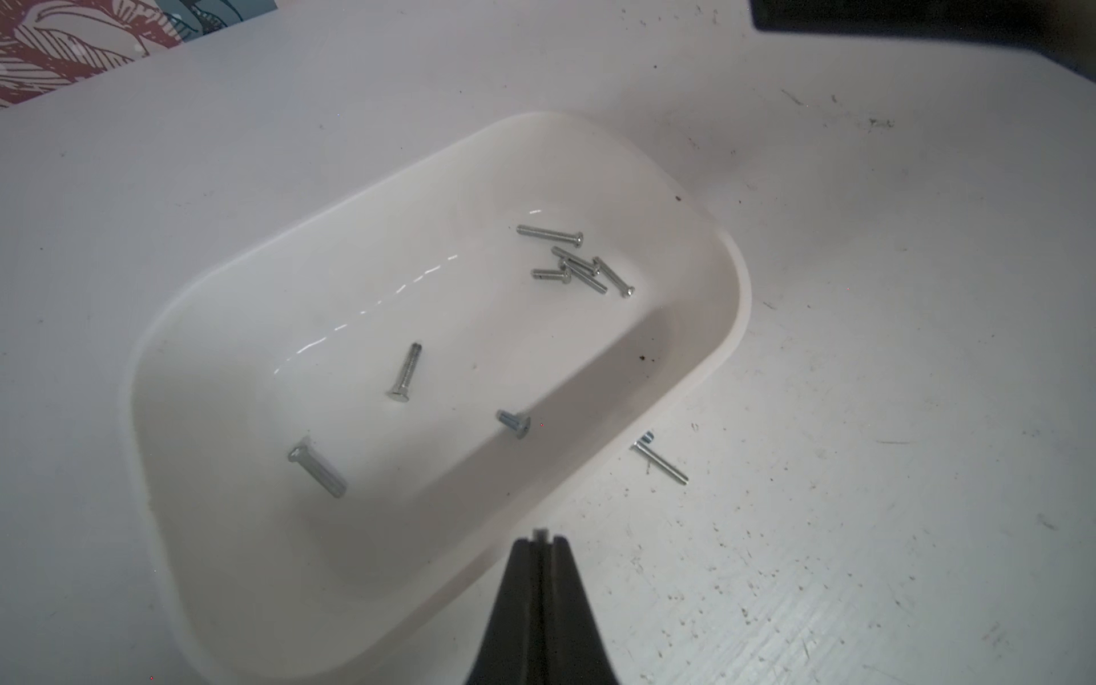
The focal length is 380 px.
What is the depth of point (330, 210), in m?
0.189
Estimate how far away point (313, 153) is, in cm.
29.6
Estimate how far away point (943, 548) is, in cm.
18.5
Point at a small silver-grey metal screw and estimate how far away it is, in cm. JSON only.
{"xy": [397, 393], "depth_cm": 20.9}
